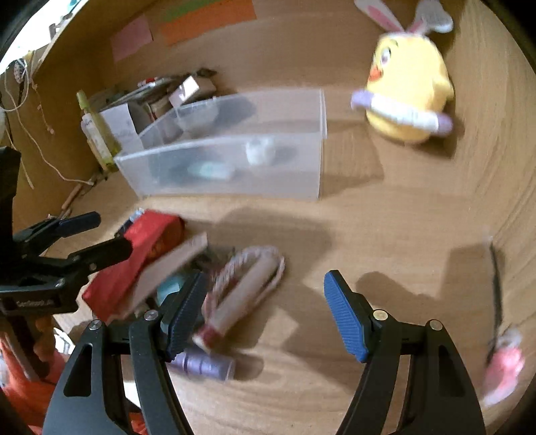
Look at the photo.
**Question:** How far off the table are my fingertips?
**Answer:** The drop is 2.7 cm.

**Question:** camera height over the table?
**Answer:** It's 14.7 cm up.

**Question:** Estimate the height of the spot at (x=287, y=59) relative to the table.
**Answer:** Its height is 11.4 cm.

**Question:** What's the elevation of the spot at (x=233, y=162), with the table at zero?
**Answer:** It's 4.7 cm up.

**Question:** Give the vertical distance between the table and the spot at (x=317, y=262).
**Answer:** It's 0.0 cm up.

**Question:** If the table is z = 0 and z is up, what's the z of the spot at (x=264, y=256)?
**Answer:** Its height is 1.5 cm.

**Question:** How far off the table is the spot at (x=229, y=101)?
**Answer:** Its height is 6.8 cm.

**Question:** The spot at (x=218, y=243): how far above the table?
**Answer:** It's 0.0 cm up.

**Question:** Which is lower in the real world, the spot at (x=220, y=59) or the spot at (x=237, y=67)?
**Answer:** The spot at (x=237, y=67) is lower.

